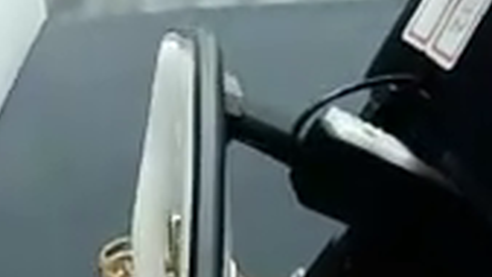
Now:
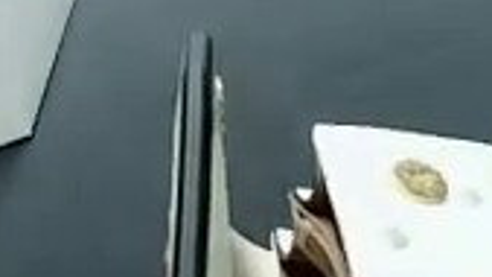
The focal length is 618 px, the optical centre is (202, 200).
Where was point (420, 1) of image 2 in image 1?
hidden
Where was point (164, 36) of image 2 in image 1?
[101, 112]
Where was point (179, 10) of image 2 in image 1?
[120, 86]
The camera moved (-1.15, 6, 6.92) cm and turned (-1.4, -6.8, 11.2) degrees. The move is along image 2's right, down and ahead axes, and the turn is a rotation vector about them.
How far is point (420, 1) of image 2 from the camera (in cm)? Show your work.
Match in image 1: hidden, so can't triangulate
Depth by eye ~ 45.2 cm
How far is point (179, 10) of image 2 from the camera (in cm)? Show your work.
Match in image 1: (120, 86)
Lens distortion: too large to triangulate
Depth by eye ~ 58.2 cm
